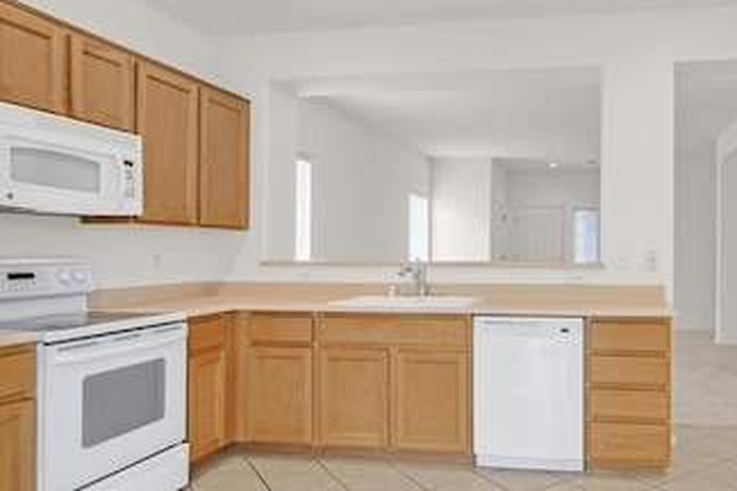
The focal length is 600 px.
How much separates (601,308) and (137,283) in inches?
103

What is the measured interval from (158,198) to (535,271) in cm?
215

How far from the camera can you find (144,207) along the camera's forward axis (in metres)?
3.49

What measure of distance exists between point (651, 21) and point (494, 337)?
208cm

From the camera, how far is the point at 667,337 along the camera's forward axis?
274cm

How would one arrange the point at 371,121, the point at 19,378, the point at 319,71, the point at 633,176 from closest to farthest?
the point at 19,378 < the point at 633,176 < the point at 319,71 < the point at 371,121

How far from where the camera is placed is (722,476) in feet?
8.94

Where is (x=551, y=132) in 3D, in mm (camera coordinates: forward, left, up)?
(6988, -2280, 1385)

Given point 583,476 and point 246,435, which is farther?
point 246,435

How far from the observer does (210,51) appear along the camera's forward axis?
14.2 ft

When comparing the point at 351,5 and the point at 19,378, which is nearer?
the point at 19,378

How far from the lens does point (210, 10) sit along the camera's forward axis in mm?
3888

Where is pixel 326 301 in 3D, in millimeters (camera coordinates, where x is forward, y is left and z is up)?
(4016, 215, -361)

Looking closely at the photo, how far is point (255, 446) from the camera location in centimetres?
375

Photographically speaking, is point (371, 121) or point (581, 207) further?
point (581, 207)

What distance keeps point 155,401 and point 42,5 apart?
195 cm

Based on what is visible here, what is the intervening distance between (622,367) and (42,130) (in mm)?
2826

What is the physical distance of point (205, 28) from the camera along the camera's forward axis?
4.19 meters

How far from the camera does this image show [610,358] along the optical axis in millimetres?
2854

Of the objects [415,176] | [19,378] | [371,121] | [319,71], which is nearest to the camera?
[19,378]

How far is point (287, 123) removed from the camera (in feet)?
14.6

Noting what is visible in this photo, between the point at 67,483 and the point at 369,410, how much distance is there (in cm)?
136

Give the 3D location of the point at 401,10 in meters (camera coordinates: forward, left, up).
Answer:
(3.61, -0.24, 1.40)
